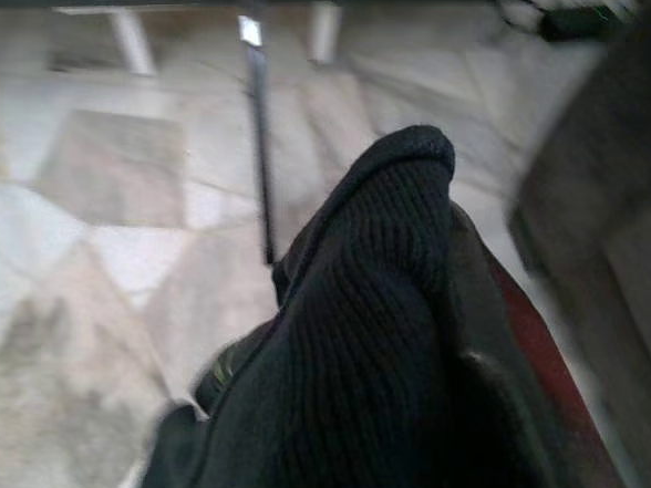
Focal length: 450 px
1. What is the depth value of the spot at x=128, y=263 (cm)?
Its depth is about 75.9 centimetres.
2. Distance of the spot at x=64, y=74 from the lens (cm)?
90.8 centimetres, roughly.
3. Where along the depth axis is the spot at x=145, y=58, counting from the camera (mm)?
882 millimetres.
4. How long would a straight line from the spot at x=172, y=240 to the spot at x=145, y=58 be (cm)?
Somewhere around 38.7 centimetres.
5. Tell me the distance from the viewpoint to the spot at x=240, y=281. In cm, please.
75.9 centimetres or so.
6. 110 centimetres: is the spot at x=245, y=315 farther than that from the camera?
No
